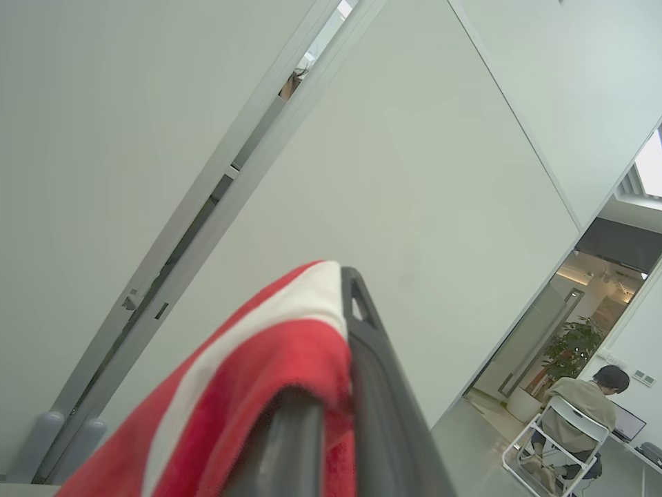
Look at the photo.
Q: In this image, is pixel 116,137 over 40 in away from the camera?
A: No.
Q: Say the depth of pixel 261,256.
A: 63.9 cm.
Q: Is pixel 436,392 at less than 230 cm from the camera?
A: Yes.
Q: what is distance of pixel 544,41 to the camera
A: 76.7 cm.
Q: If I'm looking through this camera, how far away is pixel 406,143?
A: 69.1 cm.
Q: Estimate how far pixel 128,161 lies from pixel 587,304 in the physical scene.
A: 485.4 cm.
